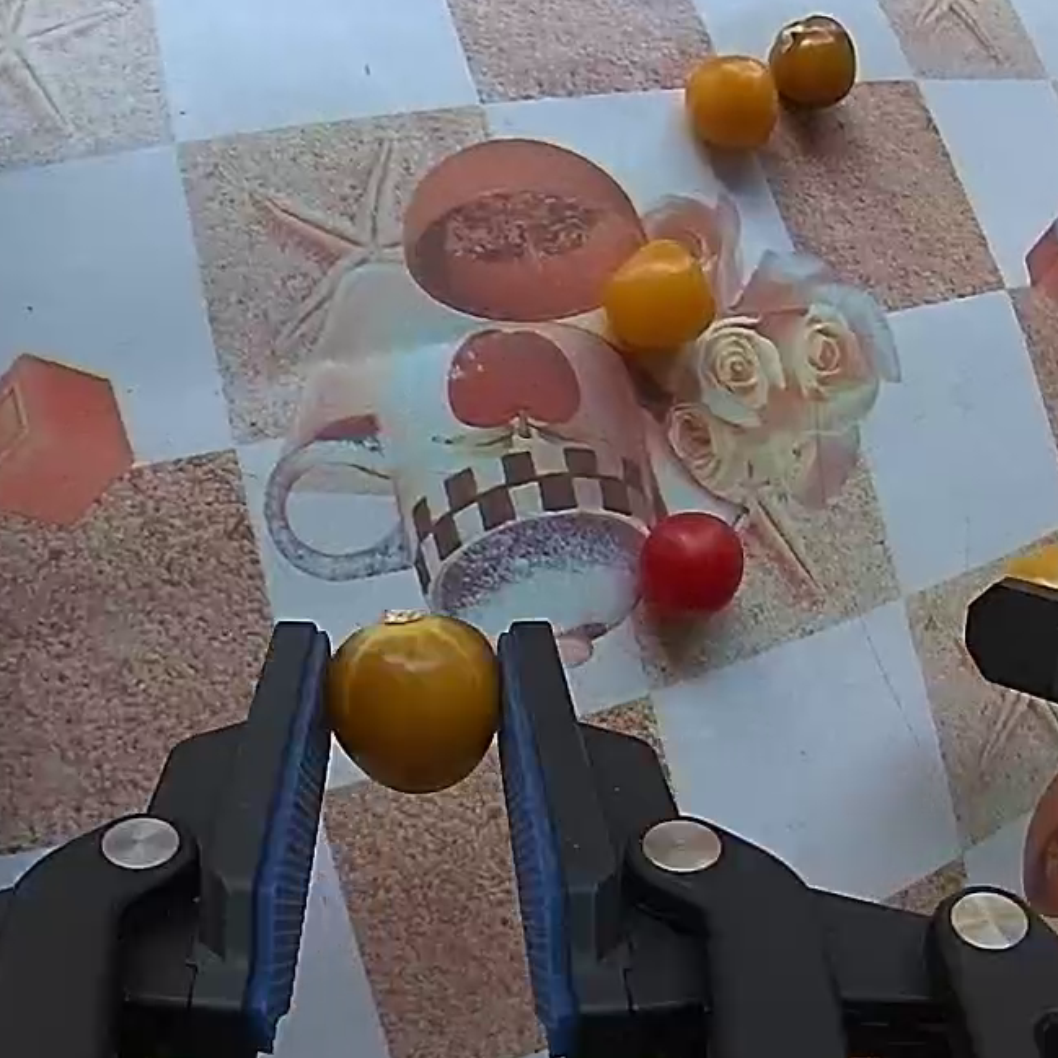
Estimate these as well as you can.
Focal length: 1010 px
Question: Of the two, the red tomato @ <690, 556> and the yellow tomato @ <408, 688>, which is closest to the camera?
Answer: Going with the yellow tomato.

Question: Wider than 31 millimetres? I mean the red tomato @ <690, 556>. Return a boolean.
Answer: false

